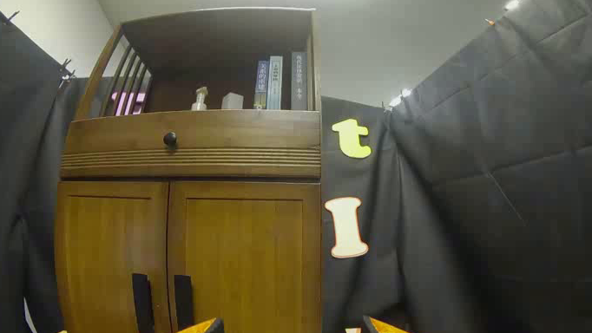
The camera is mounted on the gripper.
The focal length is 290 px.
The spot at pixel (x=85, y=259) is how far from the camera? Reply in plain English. The spot at pixel (x=85, y=259) sits about 406 millimeters away.
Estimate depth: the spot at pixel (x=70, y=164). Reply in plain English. I'd say 453 millimeters.
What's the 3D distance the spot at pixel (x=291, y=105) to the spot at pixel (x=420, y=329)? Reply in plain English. Around 1093 millimeters.
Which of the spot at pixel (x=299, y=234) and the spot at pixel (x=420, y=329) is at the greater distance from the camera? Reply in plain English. The spot at pixel (x=420, y=329) is the farther one.
